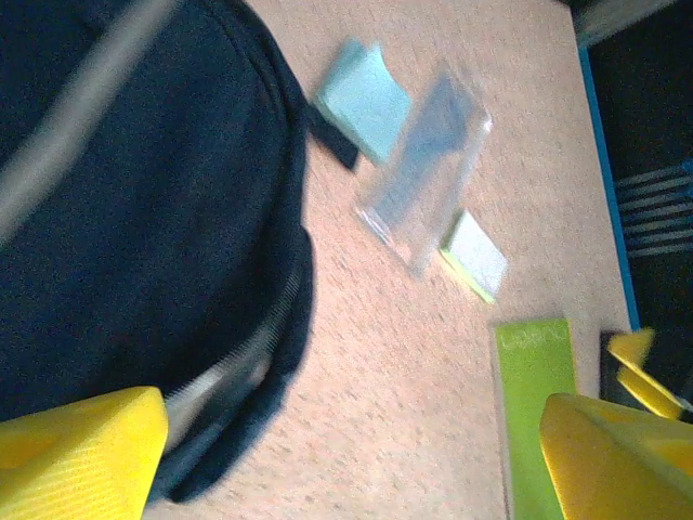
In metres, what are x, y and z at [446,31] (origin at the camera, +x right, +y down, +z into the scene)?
(0.106, -0.241, 0.444)

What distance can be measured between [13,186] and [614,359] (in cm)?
64.7

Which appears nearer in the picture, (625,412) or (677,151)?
(625,412)

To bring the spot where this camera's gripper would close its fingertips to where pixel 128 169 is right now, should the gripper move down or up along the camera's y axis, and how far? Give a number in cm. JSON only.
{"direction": "up", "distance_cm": 7.3}

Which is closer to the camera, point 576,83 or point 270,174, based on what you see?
point 270,174

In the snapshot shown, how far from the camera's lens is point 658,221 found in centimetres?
61.3

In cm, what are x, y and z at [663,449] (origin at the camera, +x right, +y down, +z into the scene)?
(5.2, 3.1, 6.9)

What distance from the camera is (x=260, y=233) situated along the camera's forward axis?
21.3 centimetres

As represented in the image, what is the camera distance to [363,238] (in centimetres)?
33.7

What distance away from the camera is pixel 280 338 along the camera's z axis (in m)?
0.225

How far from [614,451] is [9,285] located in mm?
189

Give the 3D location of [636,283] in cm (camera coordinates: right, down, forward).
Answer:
(44.5, 3.7, 64.1)

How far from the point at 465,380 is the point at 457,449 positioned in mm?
59

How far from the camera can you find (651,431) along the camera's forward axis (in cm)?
7.1

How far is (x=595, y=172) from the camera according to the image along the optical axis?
60.5 centimetres

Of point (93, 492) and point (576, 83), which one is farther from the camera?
point (576, 83)

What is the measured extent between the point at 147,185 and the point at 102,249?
0.034m

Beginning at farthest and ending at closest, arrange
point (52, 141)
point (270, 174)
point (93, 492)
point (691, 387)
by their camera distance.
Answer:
point (691, 387)
point (270, 174)
point (52, 141)
point (93, 492)

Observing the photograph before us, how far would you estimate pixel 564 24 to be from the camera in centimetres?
62.1

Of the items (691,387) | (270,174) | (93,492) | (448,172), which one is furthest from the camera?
(448,172)

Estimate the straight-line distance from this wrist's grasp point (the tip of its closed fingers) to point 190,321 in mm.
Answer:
121

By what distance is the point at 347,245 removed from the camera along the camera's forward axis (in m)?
0.327

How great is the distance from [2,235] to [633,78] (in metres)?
0.776

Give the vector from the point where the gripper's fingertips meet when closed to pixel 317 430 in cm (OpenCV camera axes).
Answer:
(-2.1, 8.4, 19.6)

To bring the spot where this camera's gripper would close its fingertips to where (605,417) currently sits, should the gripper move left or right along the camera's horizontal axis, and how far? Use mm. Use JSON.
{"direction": "right", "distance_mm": 47}

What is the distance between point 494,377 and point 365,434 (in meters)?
0.160

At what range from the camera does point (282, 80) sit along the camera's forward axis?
245 mm
